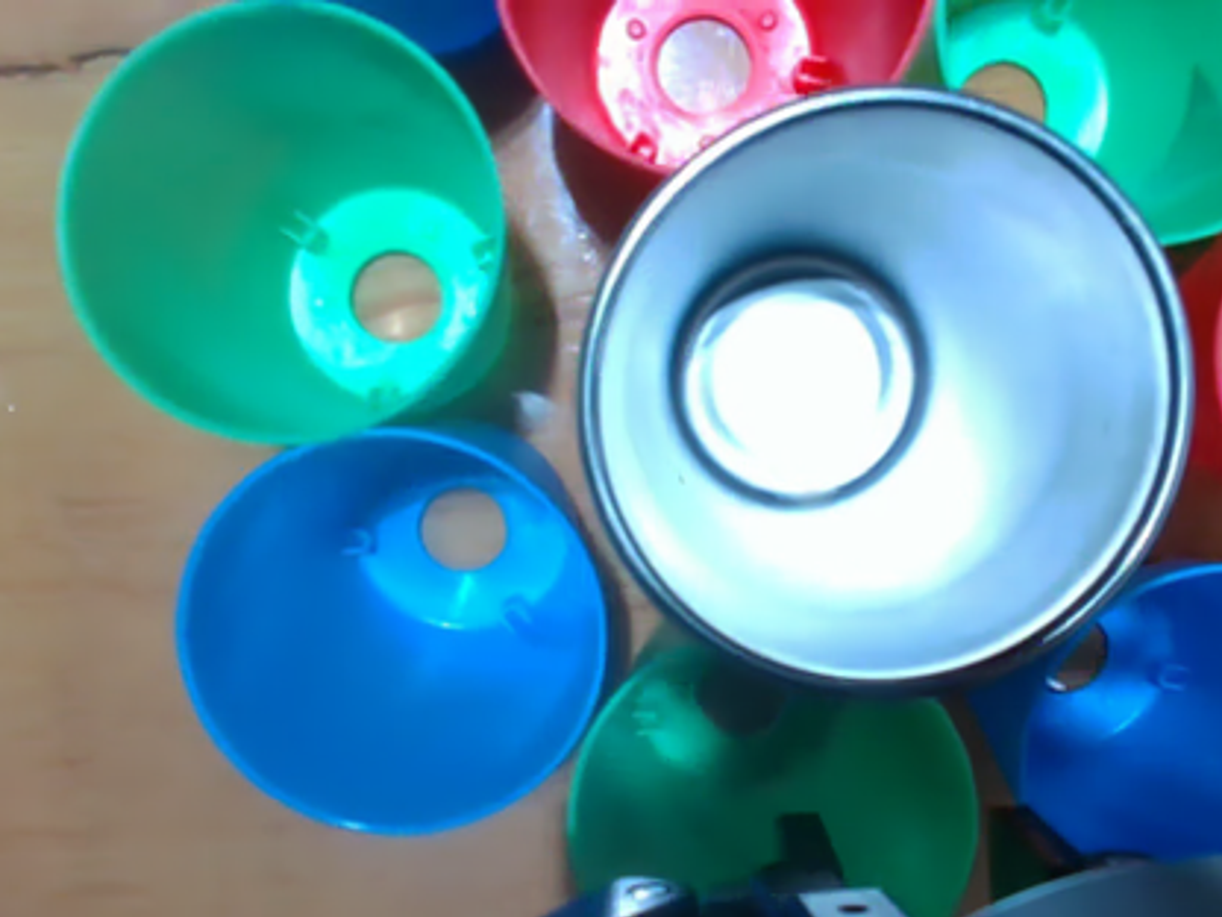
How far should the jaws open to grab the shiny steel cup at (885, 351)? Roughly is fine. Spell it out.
Nine centimetres

